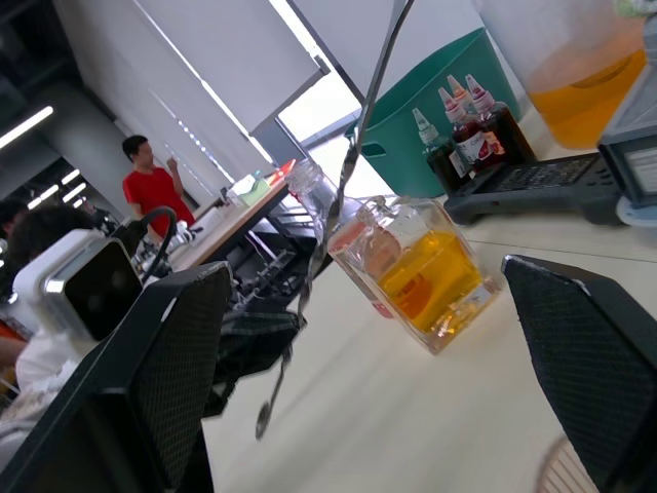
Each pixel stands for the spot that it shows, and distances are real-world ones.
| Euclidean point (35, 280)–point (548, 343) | 199 millimeters |
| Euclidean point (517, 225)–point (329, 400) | 273 millimeters |
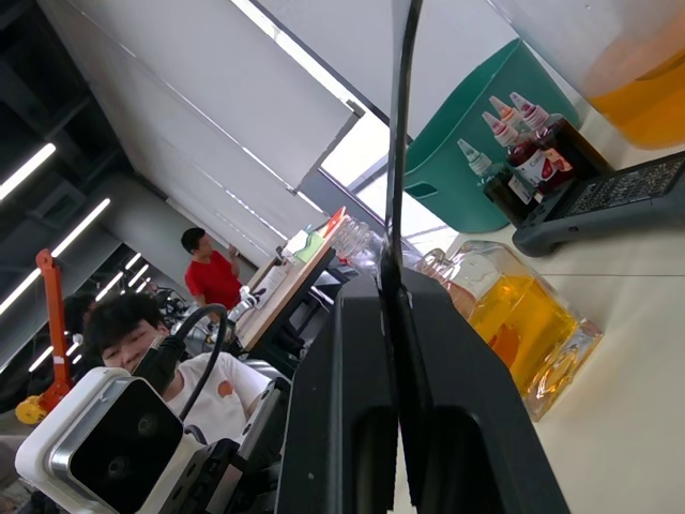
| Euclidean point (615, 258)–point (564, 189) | 105 millimeters |
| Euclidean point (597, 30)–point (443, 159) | 206 millimeters |
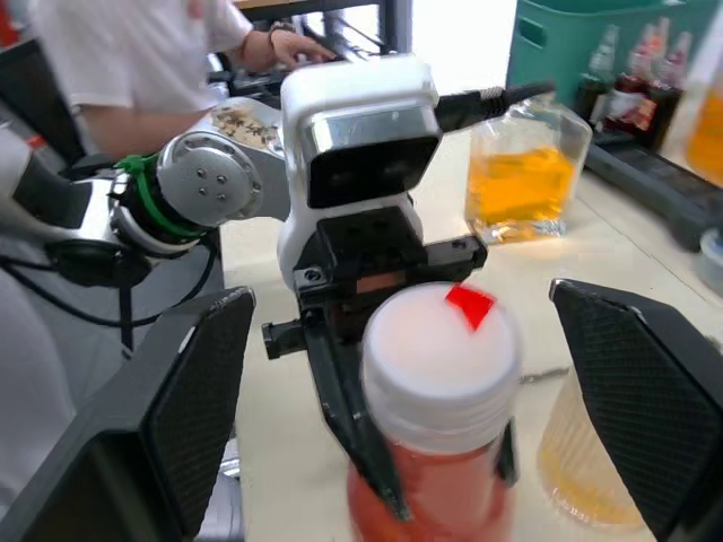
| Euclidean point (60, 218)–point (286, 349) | 204 millimeters |
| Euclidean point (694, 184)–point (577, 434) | 360 millimeters |
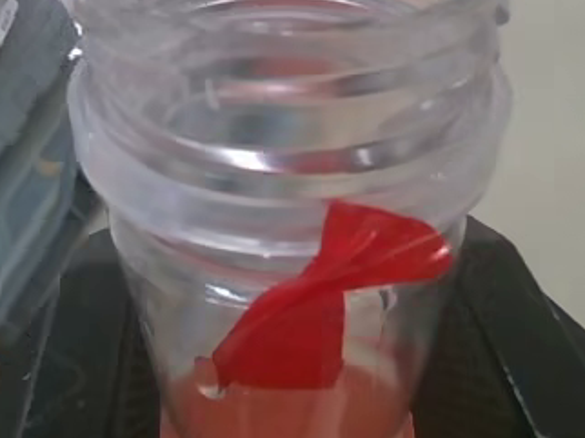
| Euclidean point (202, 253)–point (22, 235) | 205 millimeters |
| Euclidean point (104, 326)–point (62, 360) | 5 millimeters |
